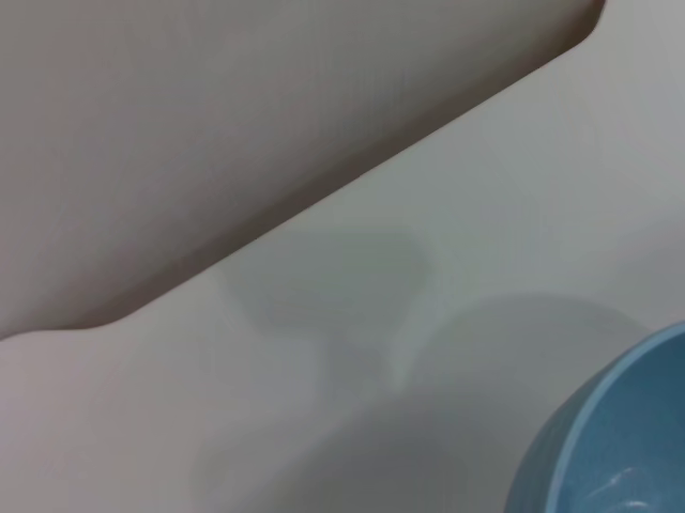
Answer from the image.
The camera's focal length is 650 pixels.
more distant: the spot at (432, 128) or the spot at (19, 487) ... the spot at (432, 128)
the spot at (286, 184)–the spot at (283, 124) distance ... 0.051 m
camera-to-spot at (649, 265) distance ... 0.327 m
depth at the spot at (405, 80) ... 0.363 m
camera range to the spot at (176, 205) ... 0.330 m
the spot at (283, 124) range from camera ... 0.329 m
